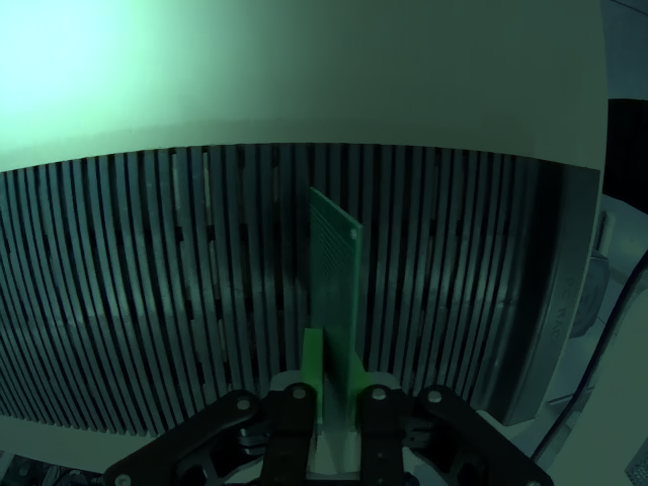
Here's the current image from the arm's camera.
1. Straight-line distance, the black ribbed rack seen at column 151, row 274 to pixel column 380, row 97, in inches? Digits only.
5.9
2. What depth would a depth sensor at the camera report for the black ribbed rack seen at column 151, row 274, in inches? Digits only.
6.8
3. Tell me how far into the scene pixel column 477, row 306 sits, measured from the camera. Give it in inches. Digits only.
7.9
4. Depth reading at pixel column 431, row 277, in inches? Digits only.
7.5
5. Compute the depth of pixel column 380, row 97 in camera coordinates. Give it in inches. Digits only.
7.0
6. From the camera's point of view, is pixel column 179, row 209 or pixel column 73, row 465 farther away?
pixel column 73, row 465
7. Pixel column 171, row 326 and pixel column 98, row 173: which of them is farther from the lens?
pixel column 171, row 326
